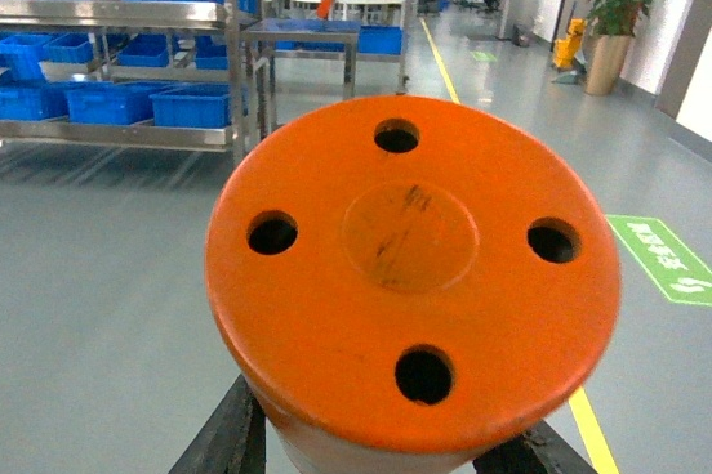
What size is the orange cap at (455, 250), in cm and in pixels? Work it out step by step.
Actual span ≈ 5.0 cm
Edges: (240, 366), (582, 183)
Apparent span = √((582 - 240)² + (366 - 183)²) = 388 px
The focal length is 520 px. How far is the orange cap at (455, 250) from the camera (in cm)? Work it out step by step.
Depth = focal length × actual span / apparent span = 520 × 5.0 / 388 = 6.7 cm
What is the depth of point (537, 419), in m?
0.065
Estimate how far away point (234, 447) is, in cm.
7.5
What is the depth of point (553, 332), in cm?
6.5
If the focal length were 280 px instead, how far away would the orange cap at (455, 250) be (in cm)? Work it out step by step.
Depth = focal length × actual span / apparent span = 280 × 5.0 / 388 = 3.6 cm
